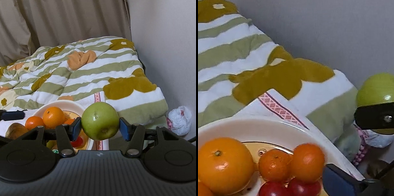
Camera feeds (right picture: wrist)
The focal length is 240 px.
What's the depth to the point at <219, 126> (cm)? I'd say 25.6 cm.
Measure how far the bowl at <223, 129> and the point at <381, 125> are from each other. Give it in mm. About 173 mm apart.
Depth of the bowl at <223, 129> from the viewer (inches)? Approximately 10.2 in.
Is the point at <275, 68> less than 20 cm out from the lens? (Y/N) N
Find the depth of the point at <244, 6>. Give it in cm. The depth is 108.2 cm.
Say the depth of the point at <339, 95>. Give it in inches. 19.9 in.
